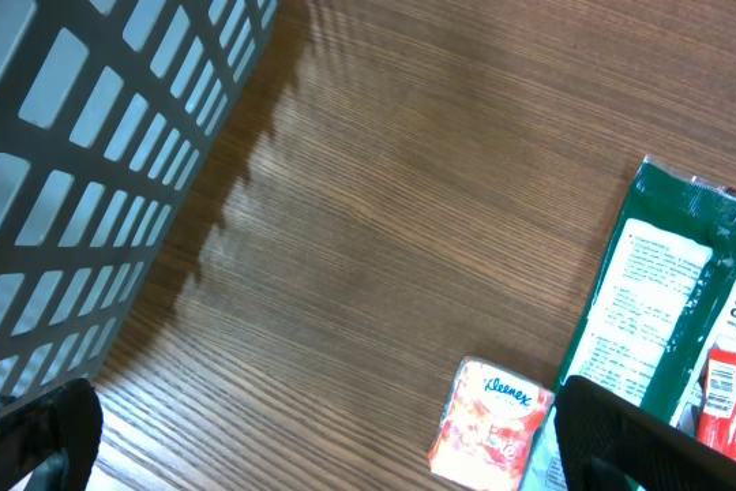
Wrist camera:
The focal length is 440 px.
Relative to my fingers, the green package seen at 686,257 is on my right.
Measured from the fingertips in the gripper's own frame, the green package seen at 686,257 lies 225 mm right, 56 mm down and 177 mm forward.
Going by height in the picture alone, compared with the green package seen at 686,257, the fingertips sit lower.
